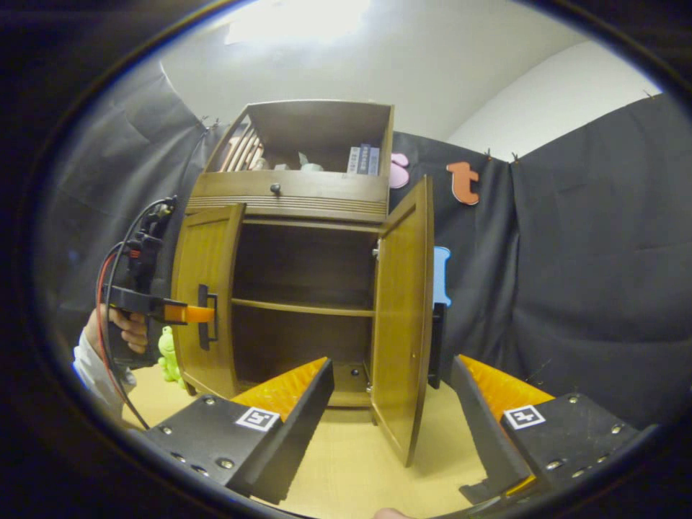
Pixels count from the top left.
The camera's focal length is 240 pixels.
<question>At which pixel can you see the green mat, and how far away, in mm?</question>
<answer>I'd need a view that shows the green mat, and this one doesn't.</answer>
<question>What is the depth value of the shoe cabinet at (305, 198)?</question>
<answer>The depth of the shoe cabinet at (305, 198) is 551 millimetres.</answer>
